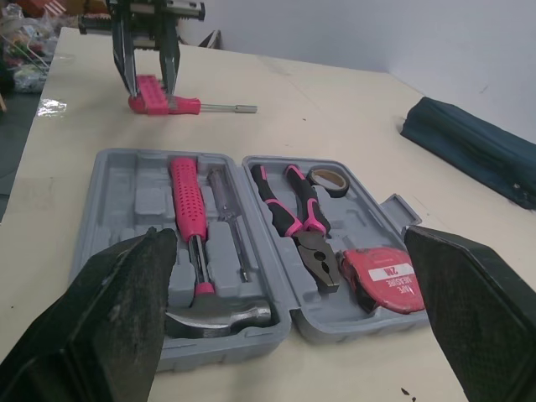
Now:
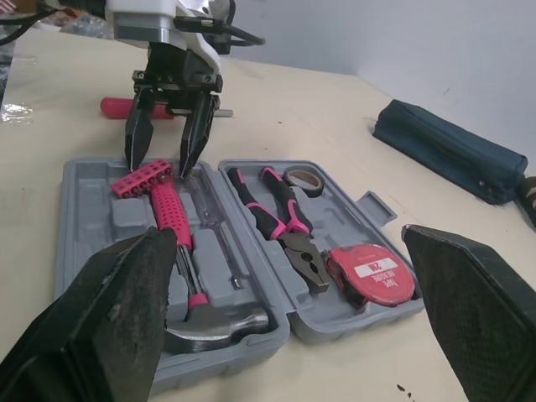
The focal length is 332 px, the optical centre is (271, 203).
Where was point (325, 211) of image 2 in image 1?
[347, 213]
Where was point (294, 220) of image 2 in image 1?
[311, 218]
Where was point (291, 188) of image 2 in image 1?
[313, 187]
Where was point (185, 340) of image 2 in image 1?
[186, 326]
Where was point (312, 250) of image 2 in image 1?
[326, 250]
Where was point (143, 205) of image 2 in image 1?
[165, 195]
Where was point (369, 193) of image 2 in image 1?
[394, 196]
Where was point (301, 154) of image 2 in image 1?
[330, 153]
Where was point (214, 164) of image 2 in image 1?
[238, 159]
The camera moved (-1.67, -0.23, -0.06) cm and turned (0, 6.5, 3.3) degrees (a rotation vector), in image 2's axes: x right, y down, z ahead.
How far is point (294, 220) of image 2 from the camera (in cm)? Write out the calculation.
Same point in image 1: (311, 218)
Lens distortion: small
Without the rotation = (311, 218) rotated by (0, -6.5, -3.3) degrees = (274, 217)
Shift in x = 274 − 294 = -20 px
Pixels from centre = 274 − 271 = 3 px
Depth = (focal length × move right − pixels from centre × move ahead) / shift = (332 × (-1.67) − 3 × (-0.06)) / (-20) = (-554.44 − (-0.18)) / (-20) = -554.26 / (-20) = 27.7 cm
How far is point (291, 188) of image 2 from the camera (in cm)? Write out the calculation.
Same point in image 1: (313, 187)
Lens distortion: small
Without the rotation = (313, 187) rotated by (0, -6.5, -3.3) degrees = (274, 186)
Shift in x = 274 − 291 = -17 px
Pixels from centre = 274 − 271 = 3 px
Depth = (focal length × move right − pixels from centre × move ahead) / shift = (332 × (-1.67) − 3 × (-0.06)) / (-17) = (-554.44 − (-0.18)) / (-17) = -554.26 / (-17) = 32.6 cm
